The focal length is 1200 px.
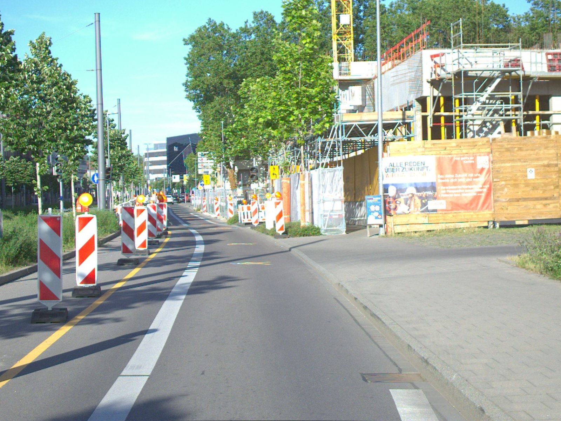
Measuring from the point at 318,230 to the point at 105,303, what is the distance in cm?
2447

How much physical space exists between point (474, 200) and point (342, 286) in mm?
17054

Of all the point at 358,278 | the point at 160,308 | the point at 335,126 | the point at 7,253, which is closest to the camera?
the point at 160,308

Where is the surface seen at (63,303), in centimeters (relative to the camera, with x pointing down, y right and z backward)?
(112, -262, -1451)

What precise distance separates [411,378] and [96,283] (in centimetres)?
867

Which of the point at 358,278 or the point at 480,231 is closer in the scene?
the point at 358,278

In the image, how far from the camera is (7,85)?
2522 centimetres

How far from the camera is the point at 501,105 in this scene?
5355cm

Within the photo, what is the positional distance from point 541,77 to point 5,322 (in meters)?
40.9

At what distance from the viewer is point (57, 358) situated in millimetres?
11577

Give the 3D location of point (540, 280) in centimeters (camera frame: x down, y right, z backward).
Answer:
(101, 381, -1767)

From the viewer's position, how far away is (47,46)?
35418mm

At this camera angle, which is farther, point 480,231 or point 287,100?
point 287,100

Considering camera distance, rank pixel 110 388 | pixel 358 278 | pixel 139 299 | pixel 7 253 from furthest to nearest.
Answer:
pixel 7 253, pixel 358 278, pixel 139 299, pixel 110 388

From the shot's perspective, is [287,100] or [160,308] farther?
[287,100]

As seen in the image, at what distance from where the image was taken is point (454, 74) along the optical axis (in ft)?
174

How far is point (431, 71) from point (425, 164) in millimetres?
18046

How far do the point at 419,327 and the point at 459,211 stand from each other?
2359 cm

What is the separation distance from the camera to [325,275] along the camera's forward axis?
22898 millimetres

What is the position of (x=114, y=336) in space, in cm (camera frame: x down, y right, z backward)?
(138, -183, -1322)

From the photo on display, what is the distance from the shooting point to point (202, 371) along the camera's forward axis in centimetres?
1074

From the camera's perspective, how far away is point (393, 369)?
10.9 metres

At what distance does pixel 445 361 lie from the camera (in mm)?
10332
